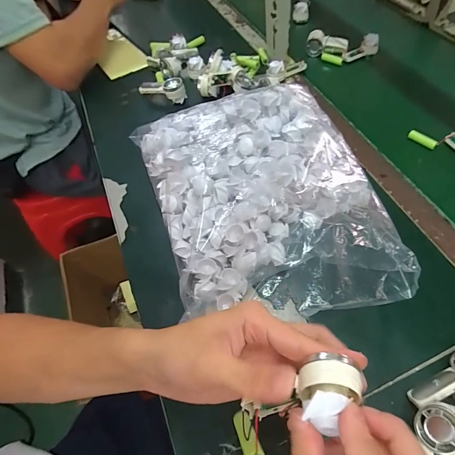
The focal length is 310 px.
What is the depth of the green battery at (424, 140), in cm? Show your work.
Edges: (408, 133), (436, 146)
Real size ≈ 5.4 cm
Size in the image = √((436 − 408)² + (146 − 133)²) = 31 px
Distance from the camera = focal length × real size / size in the image = 310 × 5.4 / 31 = 54.0 cm
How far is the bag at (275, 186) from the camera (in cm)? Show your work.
Edges: (243, 92), (308, 317)
Real size ≈ 32.9 cm
Size in the image = √((308 − 243)² + (317 − 92)²) = 234 px
Distance from the camera = focal length × real size / size in the image = 310 × 32.9 / 234 = 43.6 cm
